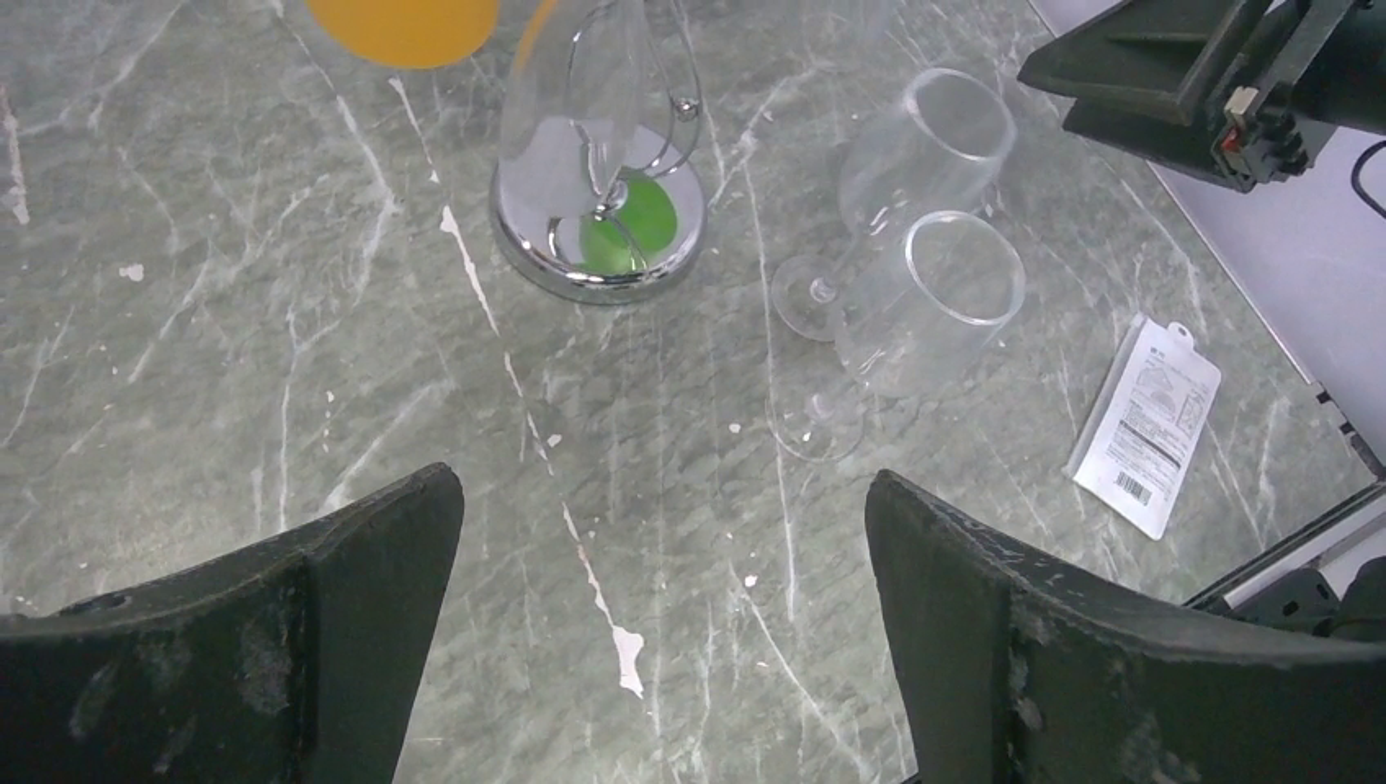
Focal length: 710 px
the white tag @ 1128,464, width
Measure in cm. Spell it out.
Eight centimetres
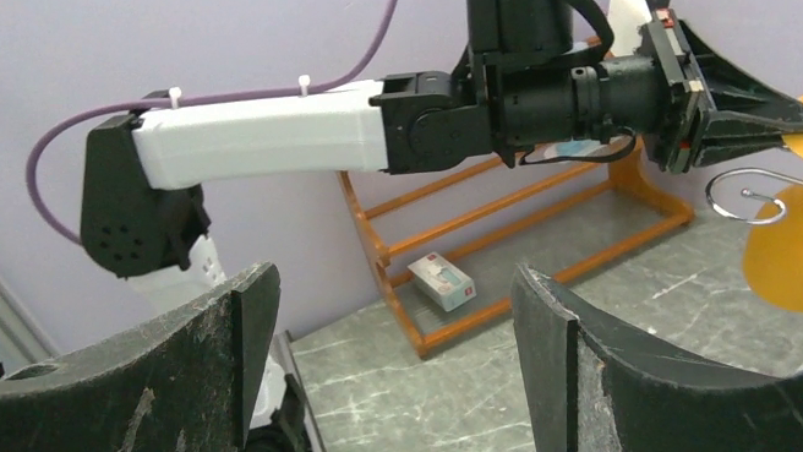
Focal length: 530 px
the white box @ 446,284, width
Measure in cm. Spell it out.
Six centimetres
